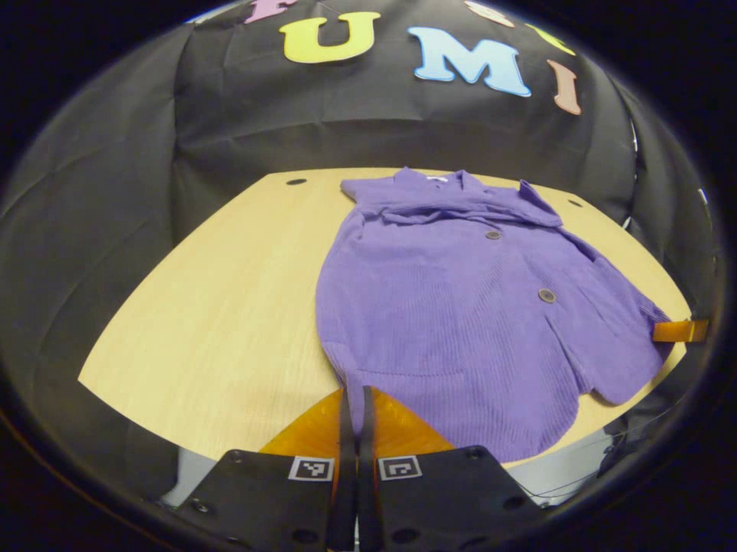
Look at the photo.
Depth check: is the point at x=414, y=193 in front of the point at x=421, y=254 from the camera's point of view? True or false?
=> False
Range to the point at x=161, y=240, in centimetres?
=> 70.0 cm
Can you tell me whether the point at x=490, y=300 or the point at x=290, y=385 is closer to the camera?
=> The point at x=290, y=385
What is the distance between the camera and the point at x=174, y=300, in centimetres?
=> 25.4 cm
